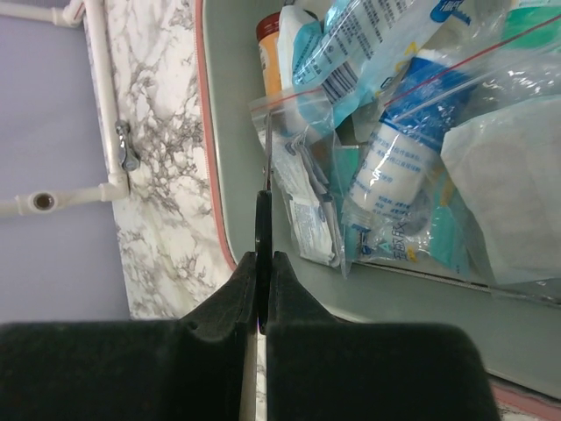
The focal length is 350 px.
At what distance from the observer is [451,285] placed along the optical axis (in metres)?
0.202

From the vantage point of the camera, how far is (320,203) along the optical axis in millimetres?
229

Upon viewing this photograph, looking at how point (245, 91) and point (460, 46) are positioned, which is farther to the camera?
point (245, 91)

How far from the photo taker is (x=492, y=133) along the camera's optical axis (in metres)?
0.133

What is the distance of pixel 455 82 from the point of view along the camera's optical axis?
0.475 ft

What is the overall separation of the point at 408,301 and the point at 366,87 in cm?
12.0

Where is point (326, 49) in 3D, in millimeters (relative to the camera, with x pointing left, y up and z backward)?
(-23, 85, -179)

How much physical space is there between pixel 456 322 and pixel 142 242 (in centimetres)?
60.7

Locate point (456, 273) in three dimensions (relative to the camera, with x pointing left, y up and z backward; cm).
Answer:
(-10.2, -3.6, -20.2)

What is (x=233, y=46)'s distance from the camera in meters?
0.246

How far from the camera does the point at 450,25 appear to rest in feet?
0.476

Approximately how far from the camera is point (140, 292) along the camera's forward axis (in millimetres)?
725

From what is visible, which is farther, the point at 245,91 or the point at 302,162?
the point at 245,91

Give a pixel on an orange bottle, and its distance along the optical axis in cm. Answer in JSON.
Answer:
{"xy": [270, 48], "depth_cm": 23.0}

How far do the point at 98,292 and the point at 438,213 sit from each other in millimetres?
858

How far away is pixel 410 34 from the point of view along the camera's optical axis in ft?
0.504

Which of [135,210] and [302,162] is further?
[135,210]

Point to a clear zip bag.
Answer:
(336, 180)

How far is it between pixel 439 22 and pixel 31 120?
83.6 centimetres
